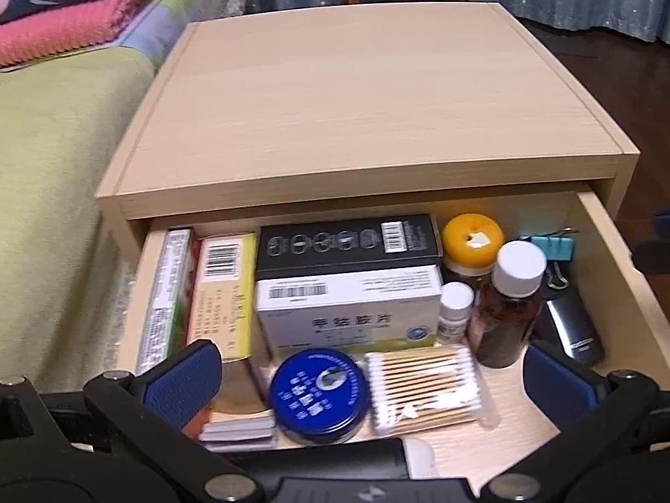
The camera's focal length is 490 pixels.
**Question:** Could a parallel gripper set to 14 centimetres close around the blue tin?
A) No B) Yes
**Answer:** B

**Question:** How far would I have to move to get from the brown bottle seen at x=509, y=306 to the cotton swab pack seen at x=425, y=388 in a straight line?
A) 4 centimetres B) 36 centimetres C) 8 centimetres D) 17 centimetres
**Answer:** C

